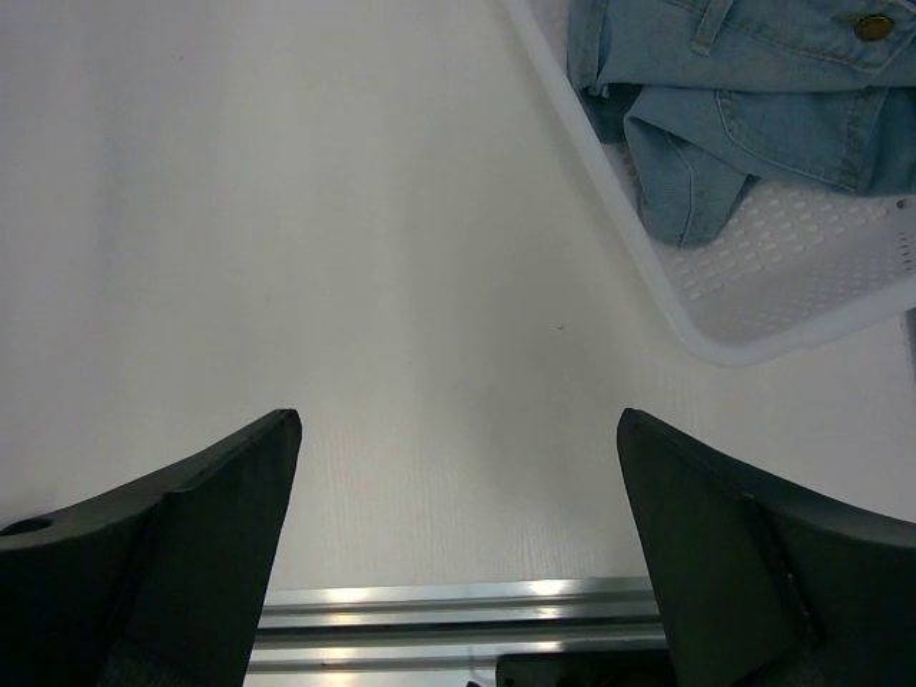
[request] What distance is the denim garment at x=726, y=93 from the robot's fingertips? Use mm.
[reply] 324 mm
[request] What distance is the white basket at x=809, y=265 from the robot's fingertips? Use mm.
[reply] 359 mm
